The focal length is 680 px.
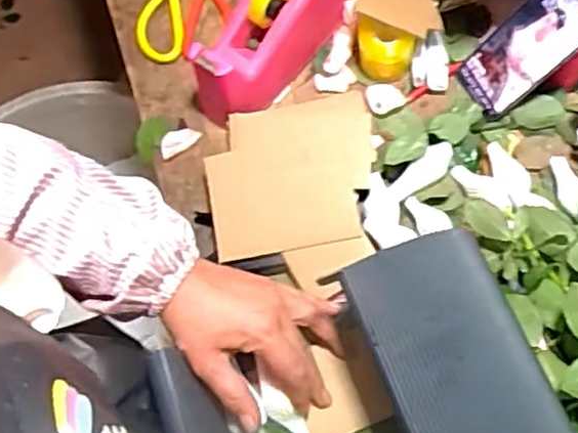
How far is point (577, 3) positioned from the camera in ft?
2.029

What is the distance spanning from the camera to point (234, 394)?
0.547 m

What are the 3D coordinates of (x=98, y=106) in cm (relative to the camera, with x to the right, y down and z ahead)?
(-35.7, -20.9, 132.3)

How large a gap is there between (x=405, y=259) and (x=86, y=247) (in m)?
0.234

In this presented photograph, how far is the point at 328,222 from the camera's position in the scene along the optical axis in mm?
683

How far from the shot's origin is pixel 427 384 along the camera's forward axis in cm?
46.4

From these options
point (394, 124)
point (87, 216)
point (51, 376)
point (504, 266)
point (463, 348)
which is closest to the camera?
point (51, 376)

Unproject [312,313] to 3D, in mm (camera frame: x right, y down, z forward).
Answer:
(20, 82, 583)

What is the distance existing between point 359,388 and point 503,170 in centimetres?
26.1

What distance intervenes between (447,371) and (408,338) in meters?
0.034

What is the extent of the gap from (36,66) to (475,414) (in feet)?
5.568

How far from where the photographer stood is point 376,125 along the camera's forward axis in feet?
2.381

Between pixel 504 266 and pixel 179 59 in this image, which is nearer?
pixel 504 266

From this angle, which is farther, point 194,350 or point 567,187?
point 567,187

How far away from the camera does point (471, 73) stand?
2.355ft

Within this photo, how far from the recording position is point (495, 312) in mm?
487

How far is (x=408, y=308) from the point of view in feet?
1.576

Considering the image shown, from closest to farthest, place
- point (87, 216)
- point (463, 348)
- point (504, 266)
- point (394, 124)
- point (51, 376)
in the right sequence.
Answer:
point (51, 376) < point (463, 348) < point (87, 216) < point (504, 266) < point (394, 124)

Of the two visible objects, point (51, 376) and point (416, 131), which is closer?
point (51, 376)

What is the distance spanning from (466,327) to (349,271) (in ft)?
0.303

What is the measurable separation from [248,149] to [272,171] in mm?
35

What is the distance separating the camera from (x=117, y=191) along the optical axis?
55.7 centimetres

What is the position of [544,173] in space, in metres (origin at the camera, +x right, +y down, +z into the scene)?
(0.266, -0.044, 0.683)
